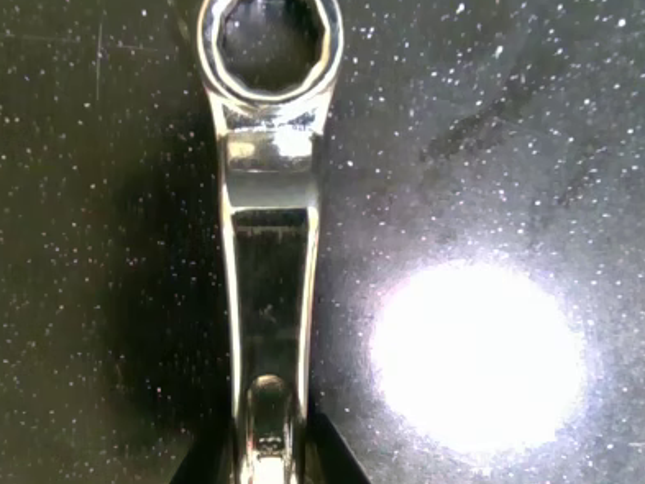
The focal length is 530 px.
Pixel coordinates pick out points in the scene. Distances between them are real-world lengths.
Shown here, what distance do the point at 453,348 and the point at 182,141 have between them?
60 millimetres

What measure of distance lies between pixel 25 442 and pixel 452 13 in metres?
0.105

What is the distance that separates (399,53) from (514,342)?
0.055 meters

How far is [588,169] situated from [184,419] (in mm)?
83

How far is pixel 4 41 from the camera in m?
0.080

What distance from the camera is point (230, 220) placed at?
0.086 metres

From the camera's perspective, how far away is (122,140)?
0.085m

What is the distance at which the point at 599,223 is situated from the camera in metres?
0.100

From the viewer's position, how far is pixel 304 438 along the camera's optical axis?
8.6cm

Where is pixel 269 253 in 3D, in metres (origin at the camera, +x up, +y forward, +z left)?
(-0.002, 0.088, 0.009)

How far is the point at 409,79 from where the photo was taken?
0.301 feet

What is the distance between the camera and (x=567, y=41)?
0.309 ft

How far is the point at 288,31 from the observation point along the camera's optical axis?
8.5 centimetres

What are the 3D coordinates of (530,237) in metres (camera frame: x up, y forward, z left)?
(0.001, 0.099, -0.036)

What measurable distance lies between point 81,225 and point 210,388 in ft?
0.120

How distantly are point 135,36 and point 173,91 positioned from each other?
10 millimetres

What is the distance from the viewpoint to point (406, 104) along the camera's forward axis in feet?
0.303

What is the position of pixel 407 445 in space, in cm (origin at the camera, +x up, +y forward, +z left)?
(-3.8, 10.1, -1.6)
